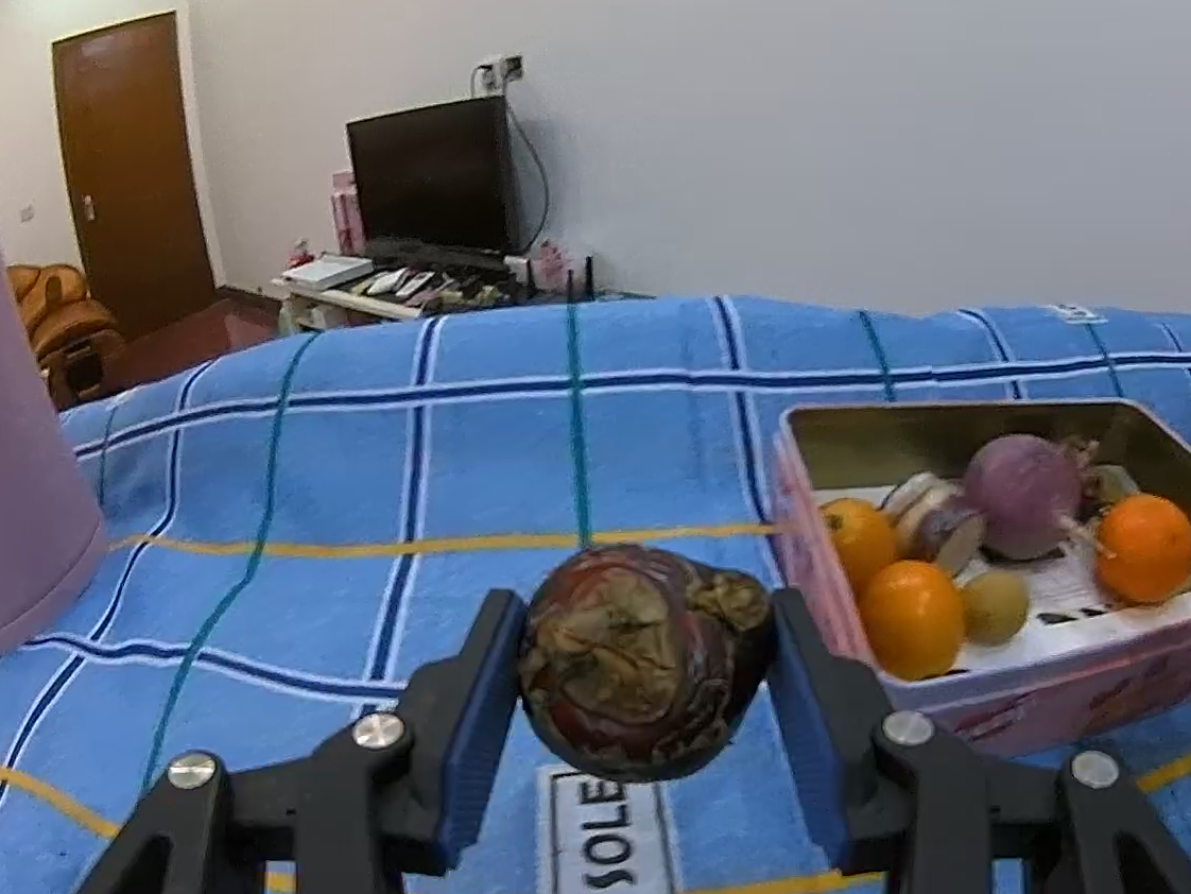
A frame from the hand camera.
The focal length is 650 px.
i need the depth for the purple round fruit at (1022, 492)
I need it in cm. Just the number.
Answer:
22
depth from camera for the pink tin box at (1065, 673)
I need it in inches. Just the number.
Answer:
6
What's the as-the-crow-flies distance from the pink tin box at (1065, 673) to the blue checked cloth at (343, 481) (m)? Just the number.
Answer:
0.30
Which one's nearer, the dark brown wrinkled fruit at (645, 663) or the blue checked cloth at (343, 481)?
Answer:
dark brown wrinkled fruit
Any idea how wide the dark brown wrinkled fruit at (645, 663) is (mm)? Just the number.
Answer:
40
